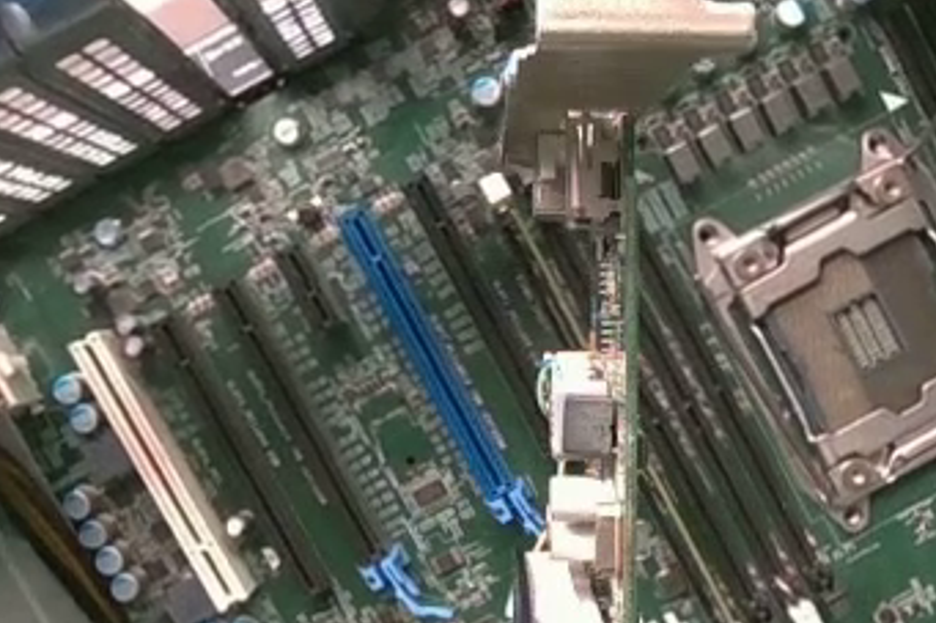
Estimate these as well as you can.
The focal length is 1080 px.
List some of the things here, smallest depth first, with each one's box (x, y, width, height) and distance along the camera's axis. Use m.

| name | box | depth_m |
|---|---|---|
| white expansion slot | [69, 332, 186, 280] | 0.302 |
| black RAM slot | [403, 176, 143, 263] | 0.303 |
| black RAM slot | [277, 244, 72, 94] | 0.304 |
| black RAM slot | [154, 316, 178, 280] | 0.306 |
| blue PCIe slot | [338, 209, 205, 326] | 0.307 |
| black RAM slot | [217, 280, 165, 285] | 0.307 |
| black RAM slot | [640, 233, 189, 360] | 0.311 |

